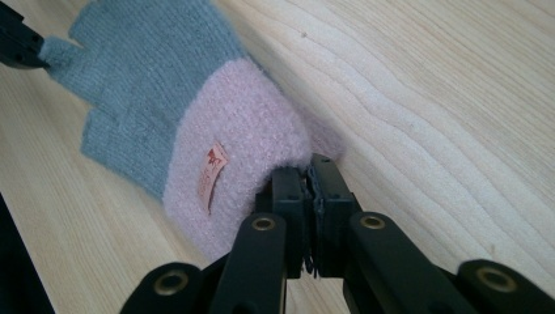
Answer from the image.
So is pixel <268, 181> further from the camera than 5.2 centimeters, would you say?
yes
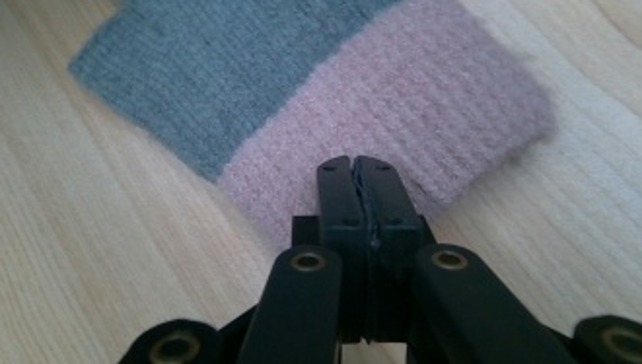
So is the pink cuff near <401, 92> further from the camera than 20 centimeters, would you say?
no
